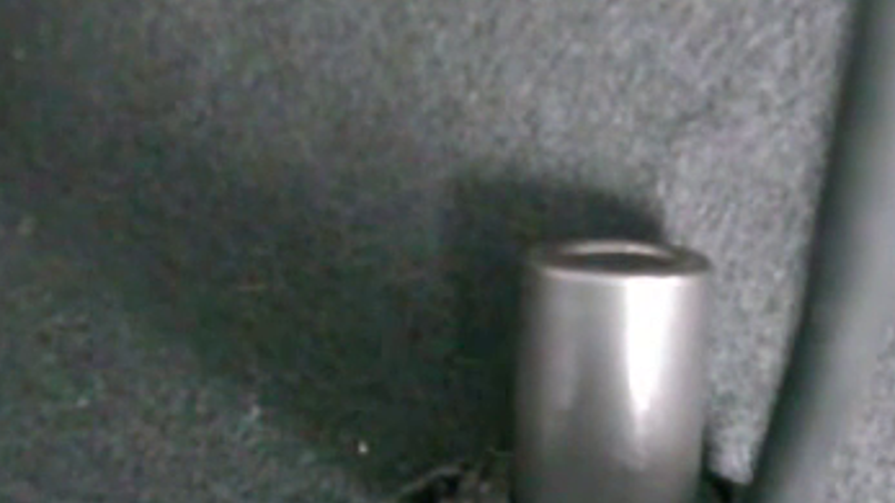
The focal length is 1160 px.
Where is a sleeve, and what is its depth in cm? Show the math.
Pixel: (609, 406)
Endpoints: (515, 434), (703, 439)
Apparent size = √((703 − 515)² + (439 − 434)²) = 188 px
Physical size ≈ 2.1 cm
Distance from the camera = focal length × physical size ÷ apparent size = 1160 × 2.1 ÷ 188 = 13.0 cm
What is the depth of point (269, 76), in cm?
16.7
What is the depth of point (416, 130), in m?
0.17
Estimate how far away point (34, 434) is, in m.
0.18
